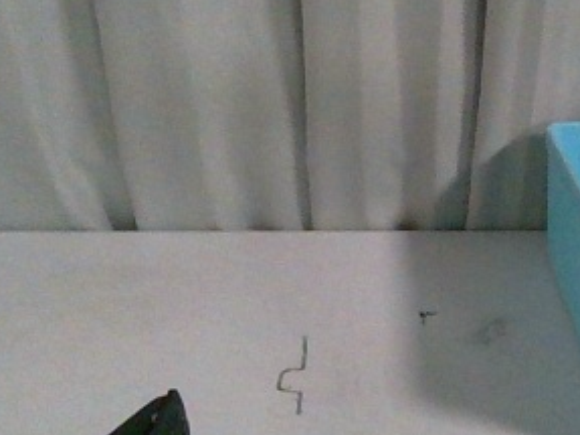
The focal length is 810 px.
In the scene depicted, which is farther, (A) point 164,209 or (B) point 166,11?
(A) point 164,209

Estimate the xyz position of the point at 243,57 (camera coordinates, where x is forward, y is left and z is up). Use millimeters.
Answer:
(547, 29, 105)

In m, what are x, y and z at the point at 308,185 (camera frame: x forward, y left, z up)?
(0.608, -0.015, 0.024)

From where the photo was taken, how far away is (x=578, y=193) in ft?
1.49

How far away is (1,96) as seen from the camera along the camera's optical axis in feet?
1.88

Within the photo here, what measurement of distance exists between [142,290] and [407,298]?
181 millimetres

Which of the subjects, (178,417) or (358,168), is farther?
(358,168)

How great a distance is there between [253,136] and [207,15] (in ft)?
0.30

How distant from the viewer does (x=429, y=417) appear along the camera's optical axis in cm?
44.7

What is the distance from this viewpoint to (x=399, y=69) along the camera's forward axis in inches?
21.27

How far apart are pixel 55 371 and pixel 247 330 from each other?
0.12 m

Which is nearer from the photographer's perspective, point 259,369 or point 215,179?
point 259,369

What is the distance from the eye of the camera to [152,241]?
2.056ft

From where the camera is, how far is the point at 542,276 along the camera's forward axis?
21.71 inches

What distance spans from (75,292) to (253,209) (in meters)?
0.14

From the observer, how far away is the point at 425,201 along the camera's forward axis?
0.60 meters

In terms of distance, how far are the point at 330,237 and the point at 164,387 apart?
183mm

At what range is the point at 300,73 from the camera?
1.818 feet

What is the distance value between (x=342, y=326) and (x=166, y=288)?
5.13 inches

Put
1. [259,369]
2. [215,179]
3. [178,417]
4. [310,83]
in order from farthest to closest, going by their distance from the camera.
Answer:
[215,179], [310,83], [259,369], [178,417]

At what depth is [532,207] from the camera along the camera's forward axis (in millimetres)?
592

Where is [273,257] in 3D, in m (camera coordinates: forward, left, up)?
(0.599, 0.010, -0.030)

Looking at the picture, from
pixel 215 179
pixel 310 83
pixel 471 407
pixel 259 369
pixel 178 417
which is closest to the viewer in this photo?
pixel 178 417
